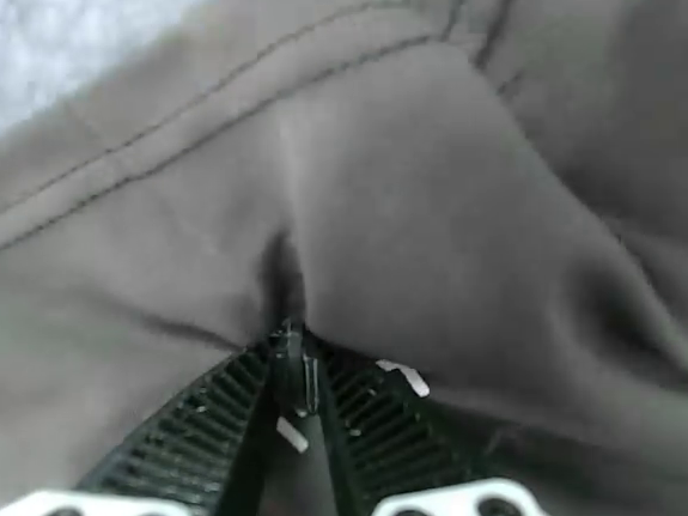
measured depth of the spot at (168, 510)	7.2 centimeters.
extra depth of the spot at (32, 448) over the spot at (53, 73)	3.9 centimeters.
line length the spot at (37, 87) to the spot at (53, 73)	0.4 centimeters.
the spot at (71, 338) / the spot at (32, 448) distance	3.3 centimeters.
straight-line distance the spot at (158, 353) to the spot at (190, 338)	0.8 centimeters.
